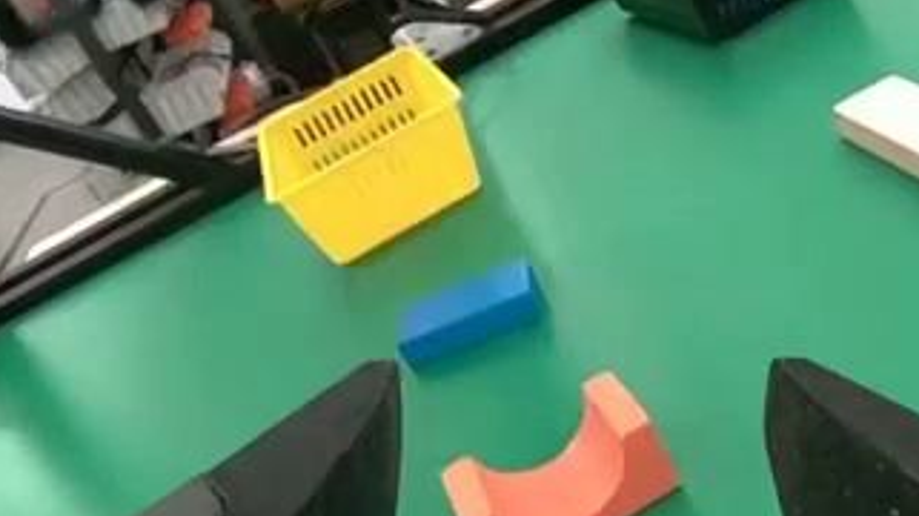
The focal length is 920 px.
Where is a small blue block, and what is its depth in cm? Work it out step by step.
Pixel: (465, 308)
Edges: (398, 345), (540, 284)
Span in pixels = √((540 − 398)² + (345 − 284)²) = 155 px
Physical span ≈ 6.5 cm
Depth = focal length × physical span / span in pixels = 920 × 6.5 / 155 = 38.6 cm
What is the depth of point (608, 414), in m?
0.279
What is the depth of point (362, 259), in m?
0.516
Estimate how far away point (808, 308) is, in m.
0.324
